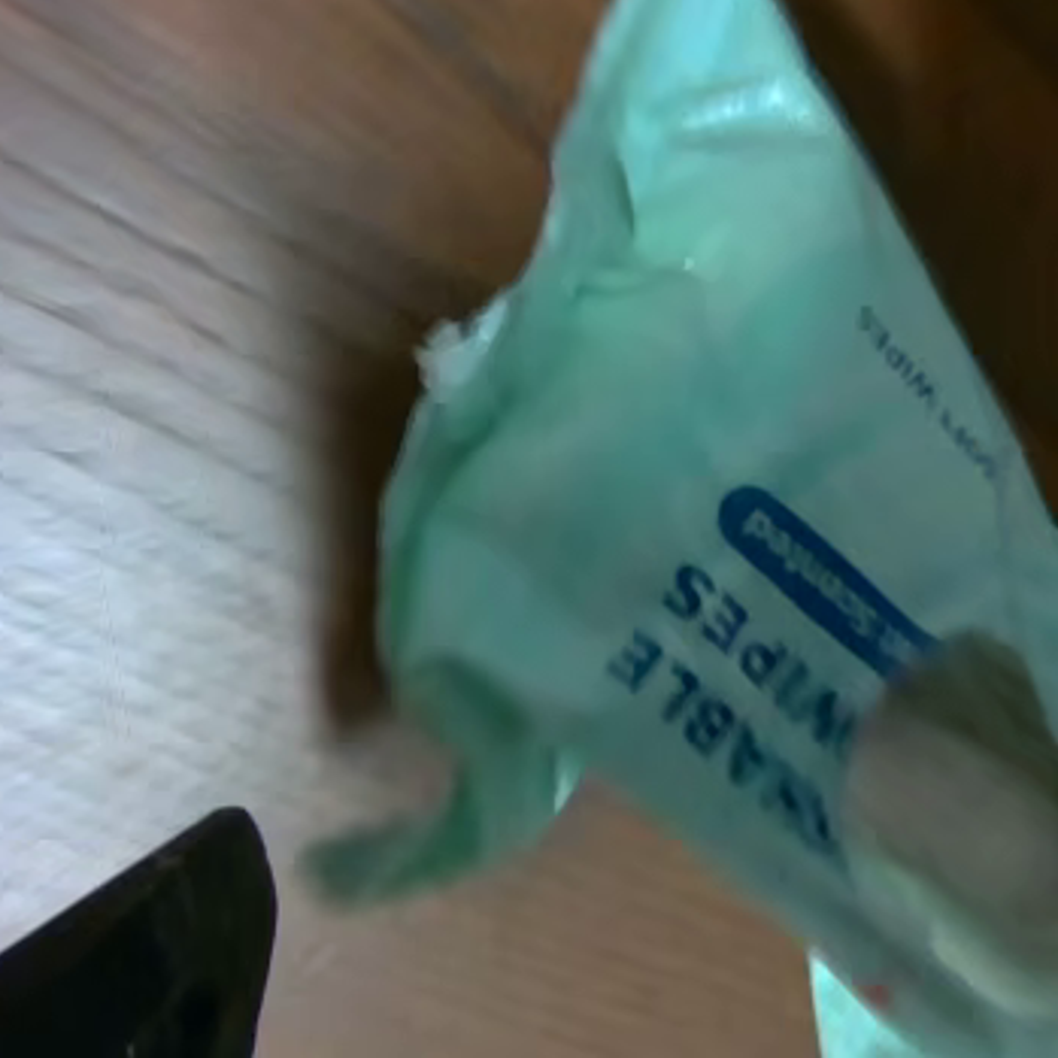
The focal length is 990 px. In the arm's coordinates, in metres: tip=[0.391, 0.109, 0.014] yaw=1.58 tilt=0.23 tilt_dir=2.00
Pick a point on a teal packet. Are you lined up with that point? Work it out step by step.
Teal packet: pixel (713, 495)
Spot straight below the gripper: (629, 733)
Error right in the image ~ 0.004 m
Error up in the image ~ 0.036 m
Image right, in the arm's axes = (cos(yaw), sin(yaw)) = (cos(1.58), sin(1.58)) = (-0.009, 1.000)
Image up, in the arm's axes = (-sin(yaw), cos(yaw)) = (-1.000, -0.009)
Move = error right * image right + error up * image up = 0.004 * (-0.009, 1.000) + 0.036 * (-1.000, -0.009) = (-0.036, 0.004) m
Target = tip + move = (0.391, 0.109) + (-0.036, 0.004) = (0.355, 0.113) m
Length of the move = sqrt((-0.036)**2 + 0.004**2) = 0.036 m
Lined up (within 0.02 m)? 0.036 >= 0.02, so no
